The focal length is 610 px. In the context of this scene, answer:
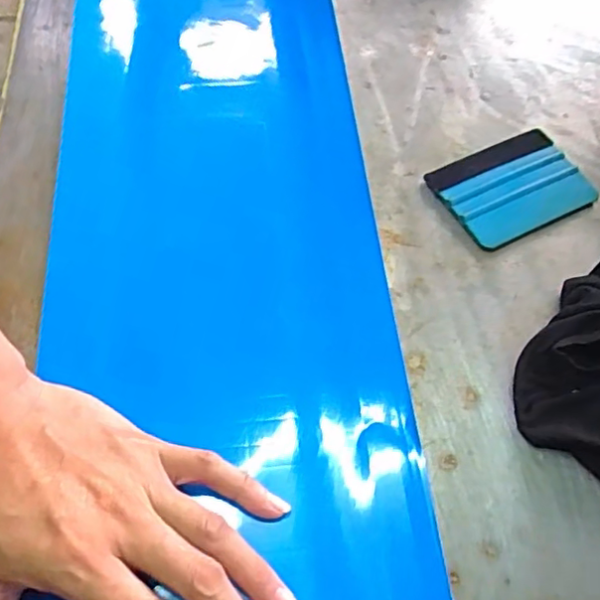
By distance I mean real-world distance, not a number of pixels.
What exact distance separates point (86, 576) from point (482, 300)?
0.845 feet

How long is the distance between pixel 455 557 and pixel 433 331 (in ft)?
0.413

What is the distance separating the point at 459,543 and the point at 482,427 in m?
0.063

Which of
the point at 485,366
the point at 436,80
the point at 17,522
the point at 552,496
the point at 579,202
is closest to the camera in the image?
the point at 17,522

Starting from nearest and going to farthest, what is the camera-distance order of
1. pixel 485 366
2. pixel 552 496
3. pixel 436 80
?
pixel 552 496, pixel 485 366, pixel 436 80

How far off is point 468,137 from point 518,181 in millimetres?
53

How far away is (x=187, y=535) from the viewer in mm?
266

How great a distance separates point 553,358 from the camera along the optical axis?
332mm

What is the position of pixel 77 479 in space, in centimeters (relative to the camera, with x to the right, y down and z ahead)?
(-9.7, 7.9, 26.8)

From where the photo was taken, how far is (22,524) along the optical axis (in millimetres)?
253

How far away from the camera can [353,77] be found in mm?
470

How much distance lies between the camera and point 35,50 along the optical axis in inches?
19.42

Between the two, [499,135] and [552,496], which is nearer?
[552,496]

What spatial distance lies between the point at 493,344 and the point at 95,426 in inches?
8.68

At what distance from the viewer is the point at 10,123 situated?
1.474 feet

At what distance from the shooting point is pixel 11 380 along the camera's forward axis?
29.1 cm

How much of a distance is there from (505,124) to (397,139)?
0.081 metres

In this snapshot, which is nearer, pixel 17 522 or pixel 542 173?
pixel 17 522

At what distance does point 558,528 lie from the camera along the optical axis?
0.296 metres

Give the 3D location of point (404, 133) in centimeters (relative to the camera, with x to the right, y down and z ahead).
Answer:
(7.5, -11.8, 43.8)

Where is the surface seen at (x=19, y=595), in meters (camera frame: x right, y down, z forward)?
(-0.125, 0.132, 0.271)

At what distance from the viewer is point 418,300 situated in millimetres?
365

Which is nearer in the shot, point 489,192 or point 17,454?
point 17,454
